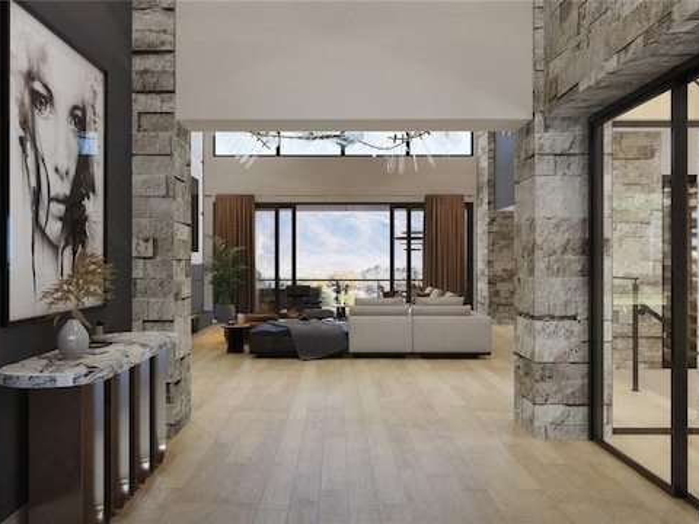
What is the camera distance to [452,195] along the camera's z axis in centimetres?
1382

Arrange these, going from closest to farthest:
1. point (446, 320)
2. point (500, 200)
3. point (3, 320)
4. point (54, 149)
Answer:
point (3, 320), point (54, 149), point (446, 320), point (500, 200)

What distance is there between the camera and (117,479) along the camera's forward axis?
3.22 meters

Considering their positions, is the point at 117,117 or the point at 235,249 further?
the point at 235,249

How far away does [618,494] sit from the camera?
144 inches

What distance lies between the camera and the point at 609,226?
4384 mm

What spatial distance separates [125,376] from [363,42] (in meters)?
2.83

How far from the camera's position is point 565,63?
4.31m

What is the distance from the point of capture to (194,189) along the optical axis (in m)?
12.4

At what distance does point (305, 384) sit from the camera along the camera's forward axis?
6.76 meters

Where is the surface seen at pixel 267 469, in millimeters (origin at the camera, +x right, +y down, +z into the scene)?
(-505, 1273, 4000)

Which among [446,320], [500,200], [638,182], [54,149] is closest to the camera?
[54,149]

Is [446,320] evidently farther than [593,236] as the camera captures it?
Yes

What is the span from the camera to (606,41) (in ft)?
12.1

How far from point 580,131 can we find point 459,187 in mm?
9184

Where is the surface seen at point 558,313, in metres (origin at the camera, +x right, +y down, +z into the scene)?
(1.50, 0.37, 4.72)

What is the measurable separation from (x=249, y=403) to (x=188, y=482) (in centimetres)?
208

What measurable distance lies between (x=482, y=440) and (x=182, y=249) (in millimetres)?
2623

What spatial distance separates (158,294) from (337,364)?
148 inches

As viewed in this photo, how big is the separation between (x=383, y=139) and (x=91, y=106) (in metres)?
10.2

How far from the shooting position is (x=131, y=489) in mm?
3416

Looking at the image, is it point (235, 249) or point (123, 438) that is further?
point (235, 249)

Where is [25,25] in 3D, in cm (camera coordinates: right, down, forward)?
(-152, -111, 304)
